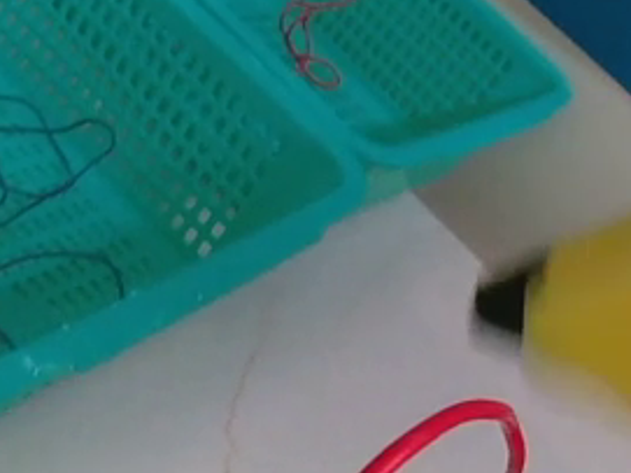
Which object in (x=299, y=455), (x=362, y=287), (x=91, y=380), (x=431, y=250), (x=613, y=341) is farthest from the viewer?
(x=431, y=250)

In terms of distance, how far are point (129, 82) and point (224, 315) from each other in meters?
0.130

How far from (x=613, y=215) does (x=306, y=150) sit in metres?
0.297

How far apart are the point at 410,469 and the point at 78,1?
0.297 meters

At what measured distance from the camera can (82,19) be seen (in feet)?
1.599

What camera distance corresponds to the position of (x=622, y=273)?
14.0cm

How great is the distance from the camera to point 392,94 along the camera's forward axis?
0.697 meters

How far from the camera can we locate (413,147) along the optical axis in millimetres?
476

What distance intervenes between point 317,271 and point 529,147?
21.8cm

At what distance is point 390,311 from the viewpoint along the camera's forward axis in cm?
54.7

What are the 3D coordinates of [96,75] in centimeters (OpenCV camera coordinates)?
(-11.6, -8.4, 49.1)

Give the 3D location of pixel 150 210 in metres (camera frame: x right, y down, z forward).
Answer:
(-0.087, -0.013, 0.485)

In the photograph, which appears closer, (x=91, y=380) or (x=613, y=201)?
(x=91, y=380)

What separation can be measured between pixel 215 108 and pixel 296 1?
29.0 cm

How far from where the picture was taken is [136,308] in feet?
1.005

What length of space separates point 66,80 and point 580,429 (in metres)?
0.364

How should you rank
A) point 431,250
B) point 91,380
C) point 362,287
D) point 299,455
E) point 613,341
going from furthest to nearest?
1. point 431,250
2. point 362,287
3. point 299,455
4. point 91,380
5. point 613,341

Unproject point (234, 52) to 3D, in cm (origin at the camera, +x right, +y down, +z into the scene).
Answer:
(-4.0, -8.8, 45.4)

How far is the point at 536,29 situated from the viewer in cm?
65.0

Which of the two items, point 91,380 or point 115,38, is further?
point 115,38

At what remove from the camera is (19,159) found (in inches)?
18.92

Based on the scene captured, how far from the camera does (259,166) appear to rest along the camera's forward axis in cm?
45.1
